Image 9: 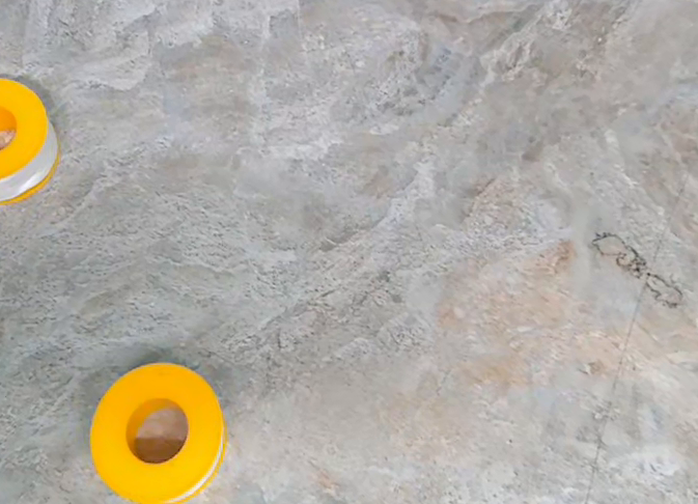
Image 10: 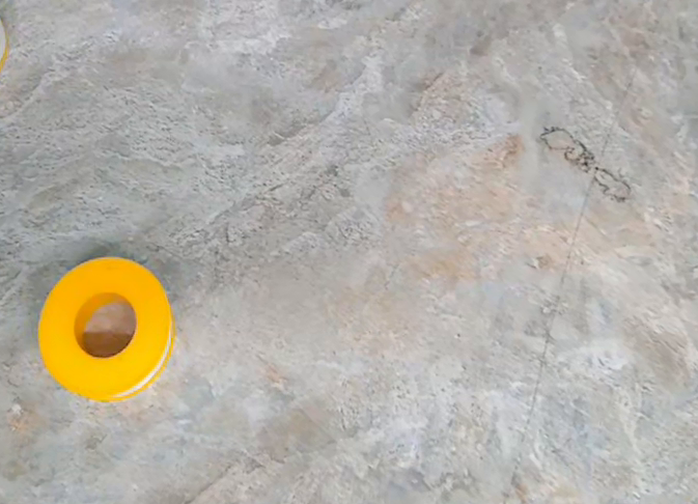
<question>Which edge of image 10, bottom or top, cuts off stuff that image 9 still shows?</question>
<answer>top</answer>
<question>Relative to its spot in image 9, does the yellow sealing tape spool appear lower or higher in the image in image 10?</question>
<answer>higher</answer>
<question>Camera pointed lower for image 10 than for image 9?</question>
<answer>yes</answer>
